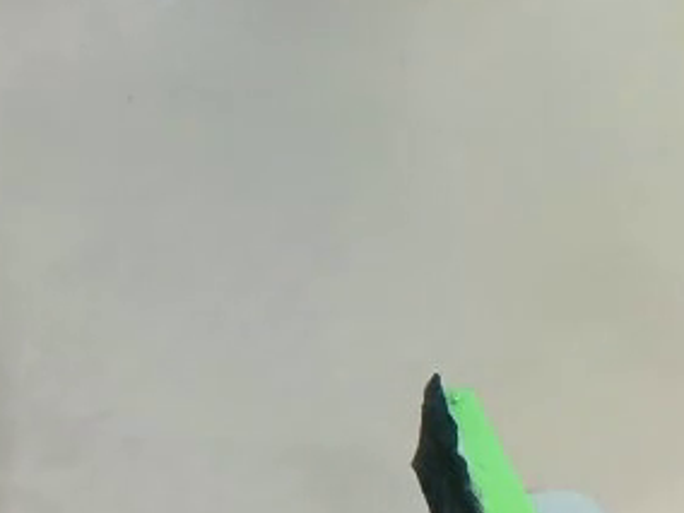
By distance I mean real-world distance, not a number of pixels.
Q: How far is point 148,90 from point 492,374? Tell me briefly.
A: Approximately 162 millimetres.
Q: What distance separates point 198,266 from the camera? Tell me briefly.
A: Roughly 299 millimetres.
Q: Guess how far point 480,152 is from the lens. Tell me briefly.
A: About 324 millimetres.
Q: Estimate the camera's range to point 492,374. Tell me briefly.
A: About 320 millimetres.
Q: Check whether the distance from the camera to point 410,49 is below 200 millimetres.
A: No
